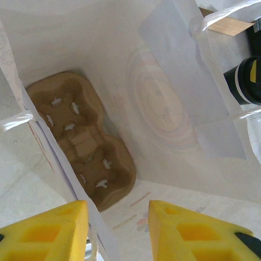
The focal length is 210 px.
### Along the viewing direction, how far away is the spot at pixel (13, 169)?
0.315 meters.

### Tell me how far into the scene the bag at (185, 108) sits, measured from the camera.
0.199 meters.

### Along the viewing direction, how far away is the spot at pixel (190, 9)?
0.152 meters.

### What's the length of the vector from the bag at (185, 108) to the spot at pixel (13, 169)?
0.270 meters.

